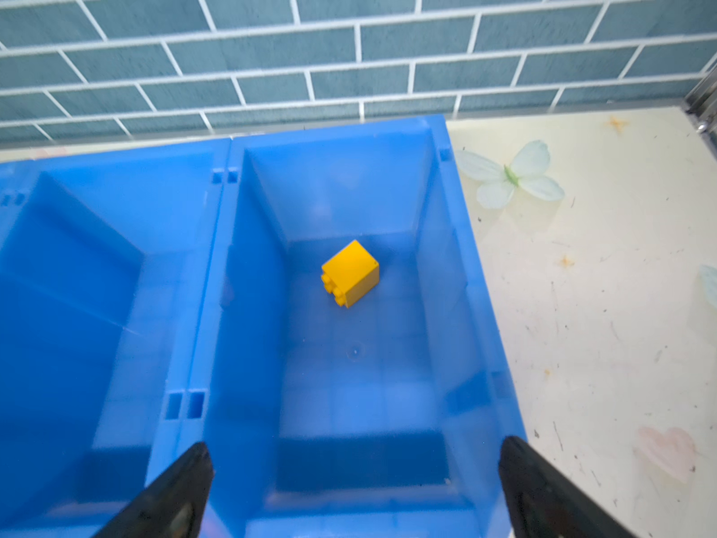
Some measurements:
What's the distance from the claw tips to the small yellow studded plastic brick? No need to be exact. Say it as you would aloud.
seventeen centimetres
